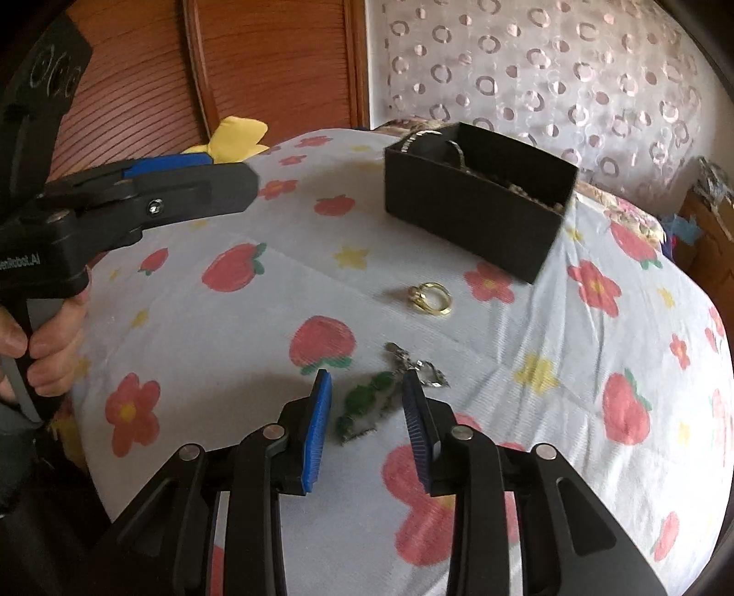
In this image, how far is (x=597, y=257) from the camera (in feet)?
0.600

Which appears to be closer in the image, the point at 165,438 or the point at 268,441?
the point at 268,441

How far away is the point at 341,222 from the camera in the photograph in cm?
21.3

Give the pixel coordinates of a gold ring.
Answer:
(431, 298)

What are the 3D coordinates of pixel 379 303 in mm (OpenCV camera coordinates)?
(8, -3, 160)

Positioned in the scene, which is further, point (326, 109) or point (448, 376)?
point (326, 109)

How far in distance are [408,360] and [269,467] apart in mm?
91

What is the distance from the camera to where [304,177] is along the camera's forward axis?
27.2 cm

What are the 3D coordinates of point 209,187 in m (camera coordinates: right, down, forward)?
(-0.051, -0.039, 0.075)

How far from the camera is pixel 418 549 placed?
0.266 feet

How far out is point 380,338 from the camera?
146mm

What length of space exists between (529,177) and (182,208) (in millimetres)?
270

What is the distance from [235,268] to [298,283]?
54mm

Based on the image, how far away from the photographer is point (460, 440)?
0.071 metres

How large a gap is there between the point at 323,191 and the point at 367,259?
0.108m

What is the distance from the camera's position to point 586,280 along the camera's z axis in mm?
167

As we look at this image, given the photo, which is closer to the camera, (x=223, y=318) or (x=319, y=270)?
(x=223, y=318)

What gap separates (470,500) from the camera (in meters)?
0.049

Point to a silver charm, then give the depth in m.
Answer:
[367, 404], 0.124 m
